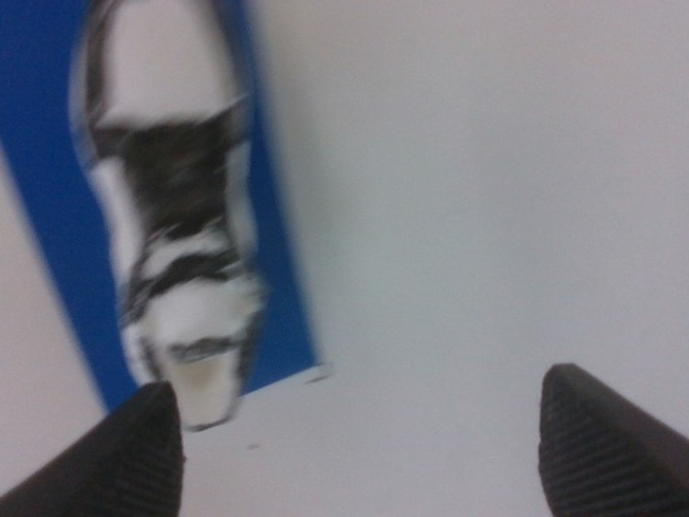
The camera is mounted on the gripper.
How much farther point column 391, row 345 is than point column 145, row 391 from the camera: 21.5 cm.
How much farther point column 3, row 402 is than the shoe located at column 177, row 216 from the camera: 5.0 cm.
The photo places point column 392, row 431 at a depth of 35.4 cm.
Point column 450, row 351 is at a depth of 34.5 cm.
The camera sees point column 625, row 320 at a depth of 38.9 cm.
